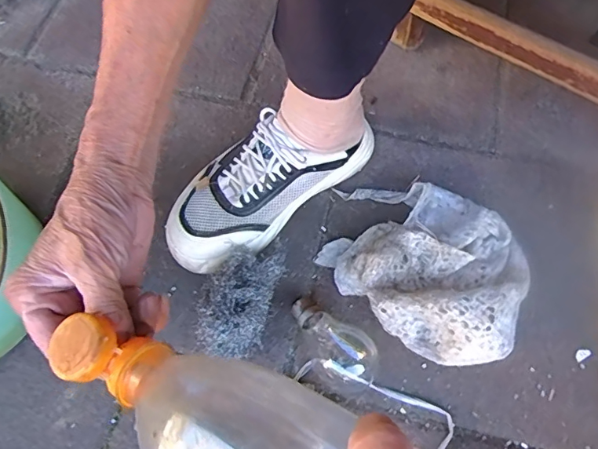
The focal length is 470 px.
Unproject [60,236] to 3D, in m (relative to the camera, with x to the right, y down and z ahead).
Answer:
(-0.133, 0.007, 0.261)

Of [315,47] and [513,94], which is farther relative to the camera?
[513,94]

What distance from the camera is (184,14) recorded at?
30.6 centimetres

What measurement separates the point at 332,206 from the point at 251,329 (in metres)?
0.163

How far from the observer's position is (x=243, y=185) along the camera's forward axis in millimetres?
450

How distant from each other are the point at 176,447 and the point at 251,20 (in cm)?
57.6

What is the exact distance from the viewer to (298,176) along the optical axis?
44.9 centimetres

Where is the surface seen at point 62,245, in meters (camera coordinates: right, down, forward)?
(-0.130, 0.011, 0.259)

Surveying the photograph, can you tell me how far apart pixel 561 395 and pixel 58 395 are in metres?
0.470

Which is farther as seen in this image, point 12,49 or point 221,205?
point 12,49

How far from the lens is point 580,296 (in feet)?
1.538

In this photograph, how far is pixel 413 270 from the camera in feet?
1.481

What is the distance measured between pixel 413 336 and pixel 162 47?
32.4 cm

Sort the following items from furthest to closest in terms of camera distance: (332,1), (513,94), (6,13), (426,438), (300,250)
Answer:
(6,13), (513,94), (300,250), (426,438), (332,1)

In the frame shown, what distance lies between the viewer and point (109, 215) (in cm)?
26.9

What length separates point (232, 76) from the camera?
0.592 meters

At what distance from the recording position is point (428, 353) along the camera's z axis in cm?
44.1

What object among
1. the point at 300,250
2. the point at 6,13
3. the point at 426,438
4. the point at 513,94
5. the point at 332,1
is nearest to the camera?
the point at 332,1

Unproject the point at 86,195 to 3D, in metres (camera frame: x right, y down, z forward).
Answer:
(-0.122, -0.016, 0.269)

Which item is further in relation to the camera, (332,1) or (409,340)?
(409,340)

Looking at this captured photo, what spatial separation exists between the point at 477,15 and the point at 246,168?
0.285 m

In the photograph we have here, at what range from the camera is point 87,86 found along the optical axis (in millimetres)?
594

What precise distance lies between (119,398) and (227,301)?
0.587 ft
